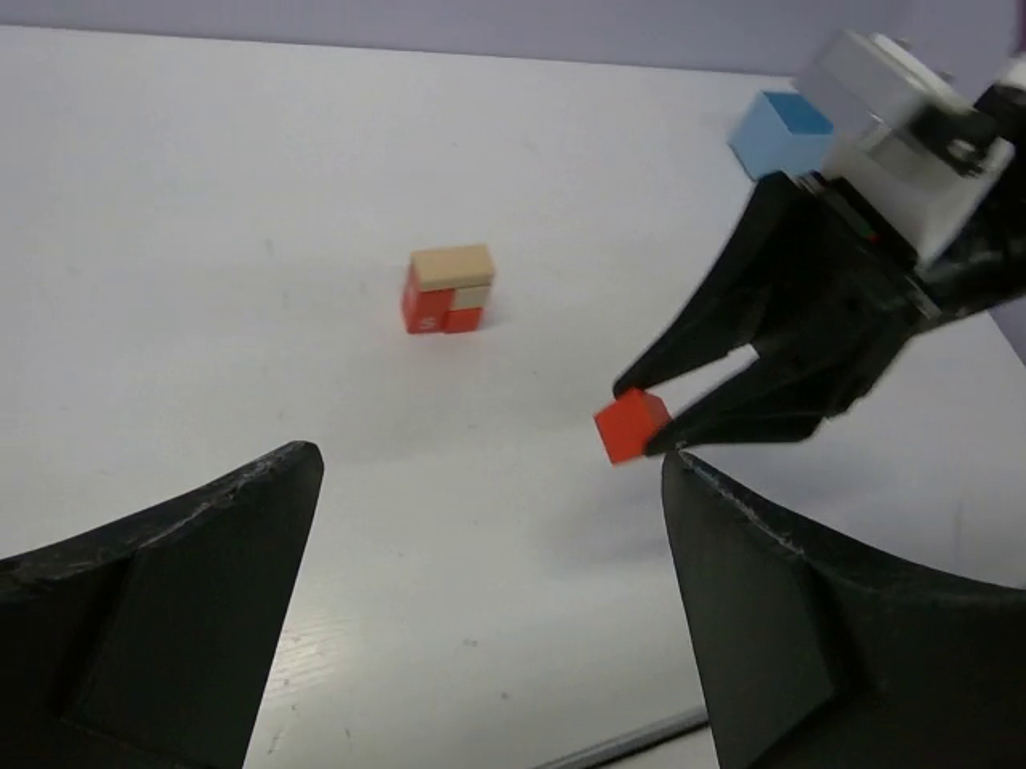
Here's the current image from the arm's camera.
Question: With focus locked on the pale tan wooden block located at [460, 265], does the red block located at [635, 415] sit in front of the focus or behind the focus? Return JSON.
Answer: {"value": "in front of the focus"}

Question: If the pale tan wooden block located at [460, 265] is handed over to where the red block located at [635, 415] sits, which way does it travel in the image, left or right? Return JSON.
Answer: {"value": "right"}

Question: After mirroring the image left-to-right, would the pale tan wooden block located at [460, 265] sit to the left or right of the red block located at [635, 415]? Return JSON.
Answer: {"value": "right"}

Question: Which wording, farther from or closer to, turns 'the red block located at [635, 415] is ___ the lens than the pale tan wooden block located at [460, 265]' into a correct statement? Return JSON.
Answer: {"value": "closer to"}

